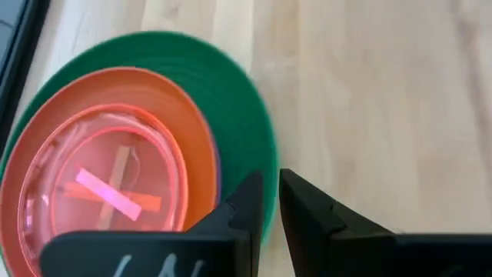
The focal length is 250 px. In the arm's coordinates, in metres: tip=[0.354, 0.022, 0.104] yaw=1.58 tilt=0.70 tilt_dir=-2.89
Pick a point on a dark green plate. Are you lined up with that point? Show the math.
Dark green plate: pixel (247, 127)
Going straight down, the gripper lands at: (286, 204)
Gap right in the picture ≈ -0.024 m
Gap up in the picture ≈ 0.056 m
Picture right, in the arm's axes = (cos(yaw), sin(yaw)) = (cos(1.58), sin(1.58)) = (-0.009, 1.000)
Picture up, in the arm's axes = (-sin(yaw), cos(yaw)) = (-1.000, -0.009)
Move = gap right * picture right + gap up * picture up = -0.024 * (-0.009, 1.000) + 0.056 * (-1.000, -0.009) = (-0.056, -0.025) m
Goal = tip + move = (0.354, 0.022) + (-0.056, -0.025) = (0.298, -0.003) m
Length of the move = sqrt((-0.056)^2 + (-0.025)^2) = 0.061 m
Lined up (within 0.02 m)? 0.061 >= 0.02, so no
